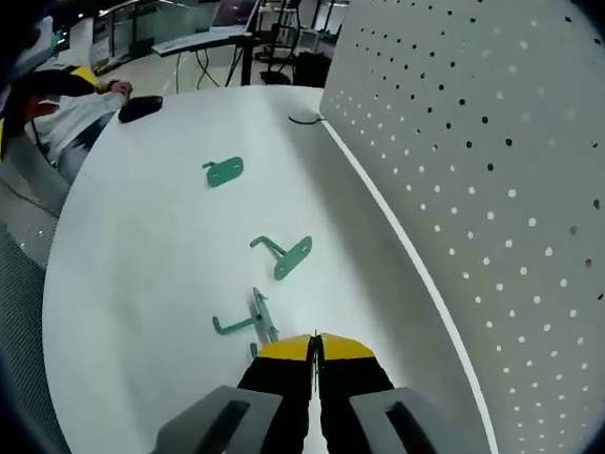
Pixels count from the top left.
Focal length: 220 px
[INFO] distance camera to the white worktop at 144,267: 15.7 cm
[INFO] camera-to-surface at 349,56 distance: 23.9 cm
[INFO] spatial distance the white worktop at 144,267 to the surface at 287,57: 469.1 cm
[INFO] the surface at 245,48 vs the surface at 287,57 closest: the surface at 245,48
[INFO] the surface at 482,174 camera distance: 12.3 cm
